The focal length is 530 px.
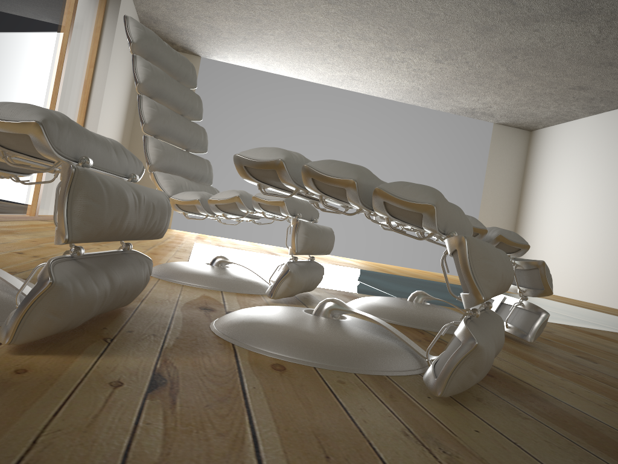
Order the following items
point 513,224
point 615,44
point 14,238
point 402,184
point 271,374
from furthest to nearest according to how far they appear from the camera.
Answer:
point 513,224, point 615,44, point 14,238, point 402,184, point 271,374

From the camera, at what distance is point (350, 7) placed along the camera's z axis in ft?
16.7

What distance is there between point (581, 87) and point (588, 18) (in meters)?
1.83

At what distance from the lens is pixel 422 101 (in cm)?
787

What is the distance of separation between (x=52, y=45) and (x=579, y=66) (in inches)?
197

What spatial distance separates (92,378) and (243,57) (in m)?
6.90

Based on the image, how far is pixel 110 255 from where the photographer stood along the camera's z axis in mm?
1130

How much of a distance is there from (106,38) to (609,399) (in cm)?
532

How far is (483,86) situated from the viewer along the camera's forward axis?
674cm

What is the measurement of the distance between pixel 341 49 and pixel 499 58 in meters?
1.76

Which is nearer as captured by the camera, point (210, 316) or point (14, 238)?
point (210, 316)

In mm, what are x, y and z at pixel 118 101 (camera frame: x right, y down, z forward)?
(-2155, -1297, 6053)

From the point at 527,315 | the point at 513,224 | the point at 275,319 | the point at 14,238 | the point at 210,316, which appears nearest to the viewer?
the point at 275,319

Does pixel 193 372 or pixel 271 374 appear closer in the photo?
pixel 193 372

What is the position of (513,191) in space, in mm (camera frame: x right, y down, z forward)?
(3233, -380, 8441)

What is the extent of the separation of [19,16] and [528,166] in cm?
732

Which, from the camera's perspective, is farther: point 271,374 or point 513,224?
point 513,224

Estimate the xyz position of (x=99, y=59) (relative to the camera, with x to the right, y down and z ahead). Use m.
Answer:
(-2.06, -1.53, 5.25)

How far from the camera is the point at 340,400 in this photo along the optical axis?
0.86 metres

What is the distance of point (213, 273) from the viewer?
202cm

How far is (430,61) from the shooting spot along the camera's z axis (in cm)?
616

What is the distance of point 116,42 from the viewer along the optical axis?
543cm

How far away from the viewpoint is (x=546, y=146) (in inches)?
316
